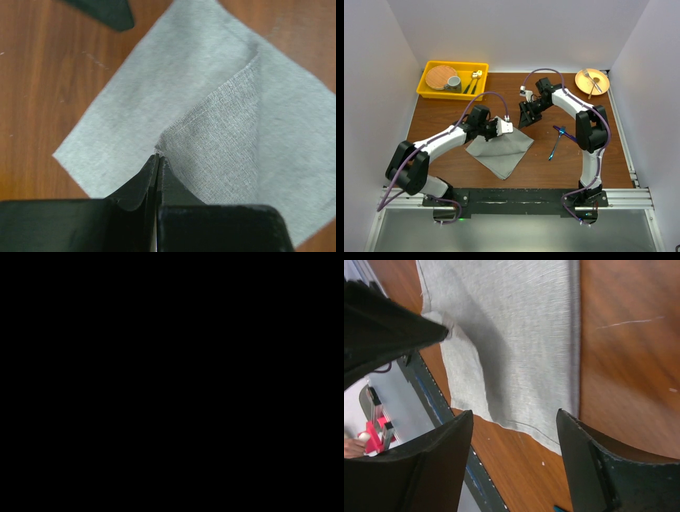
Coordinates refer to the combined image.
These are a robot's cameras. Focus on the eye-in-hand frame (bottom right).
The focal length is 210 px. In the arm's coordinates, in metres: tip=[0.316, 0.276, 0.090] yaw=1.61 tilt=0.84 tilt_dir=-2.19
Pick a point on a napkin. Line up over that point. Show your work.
Napkin: at (517, 323)
Where the gripper would land: (567, 384)
Gap right in the picture ≈ -0.066 m
Gap up in the picture ≈ 0.054 m
Picture right, in the arm's axes = (cos(yaw), sin(yaw)) = (cos(1.61), sin(1.61)) = (-0.039, 0.999)
Picture up, in the arm's axes = (-sin(yaw), cos(yaw)) = (-0.999, -0.039)
Move = gap right × picture right + gap up × picture up = -0.066 × (-0.039, 0.999) + 0.054 × (-0.999, -0.039) = (-0.051, -0.068) m
Goal = tip + move = (0.316, 0.276) + (-0.051, -0.068) = (0.265, 0.208) m
Distance to move = √((-0.051)² + (-0.068)²) = 0.085 m
Lined up to begin with (within 0.02 m)? 0.085 ≥ 0.02, so no
